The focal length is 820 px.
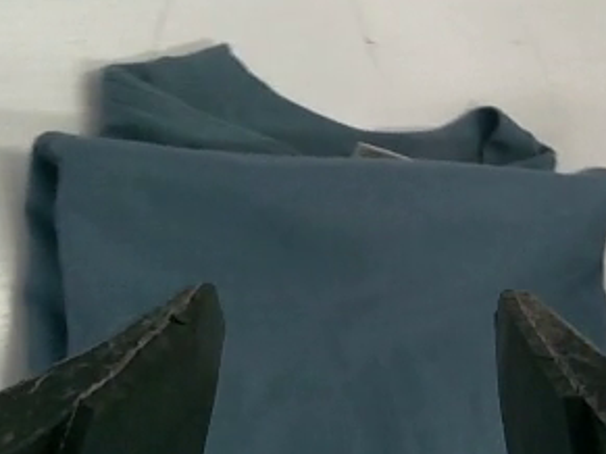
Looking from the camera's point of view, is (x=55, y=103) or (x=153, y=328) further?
(x=55, y=103)

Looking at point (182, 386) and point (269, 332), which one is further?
point (269, 332)

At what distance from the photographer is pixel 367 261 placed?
30.9cm

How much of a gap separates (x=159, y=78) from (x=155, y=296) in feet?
0.262

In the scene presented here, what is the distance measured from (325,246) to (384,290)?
0.112ft

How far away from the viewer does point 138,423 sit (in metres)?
0.107

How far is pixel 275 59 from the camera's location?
1.095 ft

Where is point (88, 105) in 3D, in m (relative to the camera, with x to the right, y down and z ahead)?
(-0.073, -0.042, 0.287)

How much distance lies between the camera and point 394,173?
11.94 inches

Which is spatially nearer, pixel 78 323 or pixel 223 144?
pixel 78 323

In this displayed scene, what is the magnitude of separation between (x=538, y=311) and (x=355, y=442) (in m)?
0.209

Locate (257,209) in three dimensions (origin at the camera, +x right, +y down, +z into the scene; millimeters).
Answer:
(-15, -6, 283)

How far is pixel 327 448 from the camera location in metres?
0.311

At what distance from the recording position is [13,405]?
0.095 metres

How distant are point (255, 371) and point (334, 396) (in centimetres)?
3.9

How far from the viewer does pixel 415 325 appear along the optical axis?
1.074 ft

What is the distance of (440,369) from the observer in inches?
13.32

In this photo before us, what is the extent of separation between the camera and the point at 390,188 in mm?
303

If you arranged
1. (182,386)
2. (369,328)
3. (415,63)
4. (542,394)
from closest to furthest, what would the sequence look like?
1. (542,394)
2. (182,386)
3. (369,328)
4. (415,63)

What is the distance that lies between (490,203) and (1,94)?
0.184m

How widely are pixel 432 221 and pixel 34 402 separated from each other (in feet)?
0.776

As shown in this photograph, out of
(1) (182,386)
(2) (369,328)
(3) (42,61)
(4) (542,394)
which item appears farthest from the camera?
(2) (369,328)

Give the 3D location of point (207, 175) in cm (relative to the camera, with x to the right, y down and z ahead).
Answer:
(-3.1, -1.7, 27.4)
